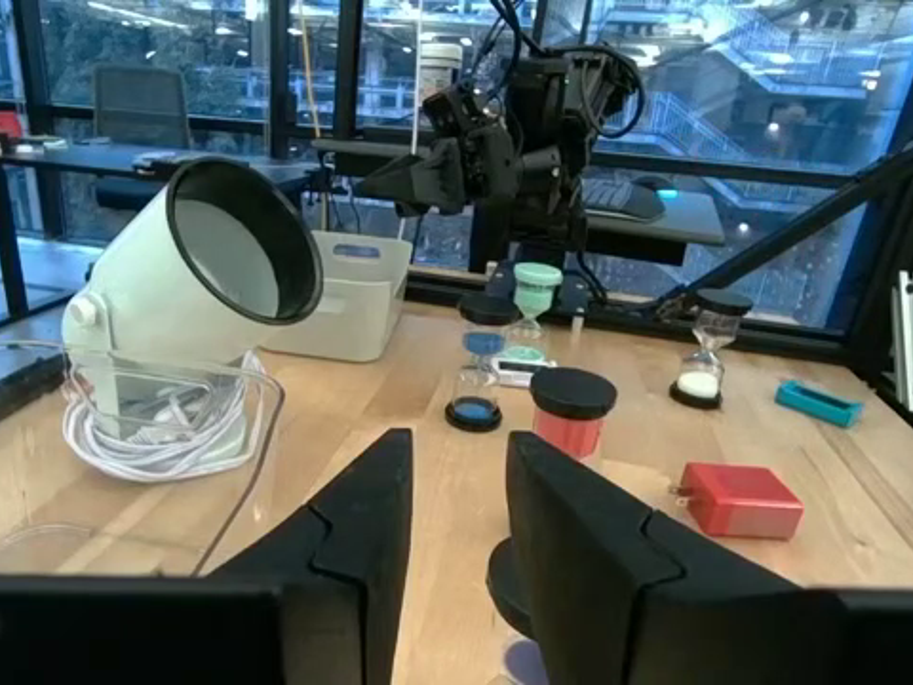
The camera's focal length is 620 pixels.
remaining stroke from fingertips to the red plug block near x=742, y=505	8.7 in
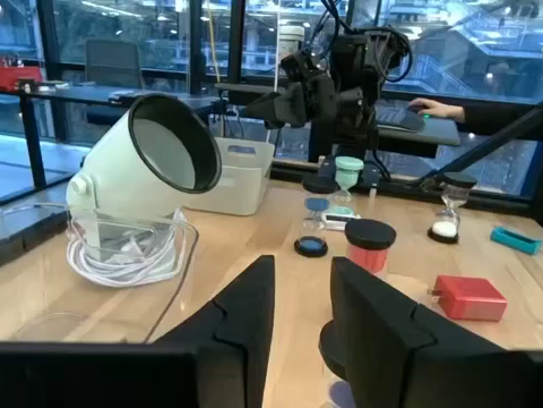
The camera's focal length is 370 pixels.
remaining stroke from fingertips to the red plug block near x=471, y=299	8.8 in
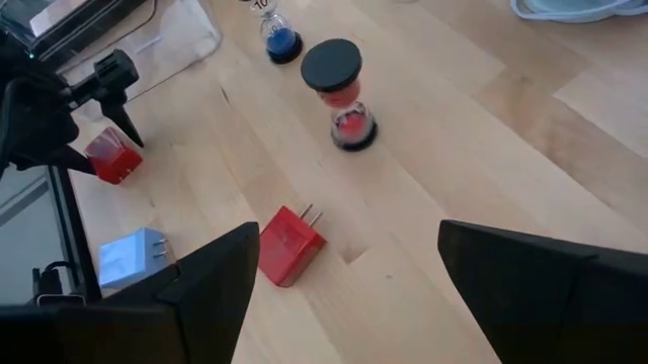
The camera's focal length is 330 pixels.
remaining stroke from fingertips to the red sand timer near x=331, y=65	6.4 in
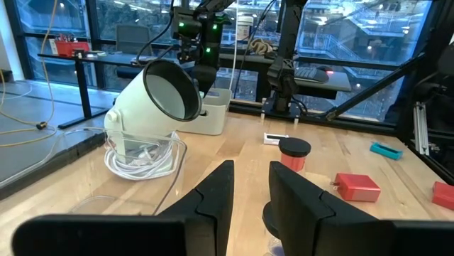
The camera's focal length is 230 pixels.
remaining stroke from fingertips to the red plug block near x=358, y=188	8.7 in
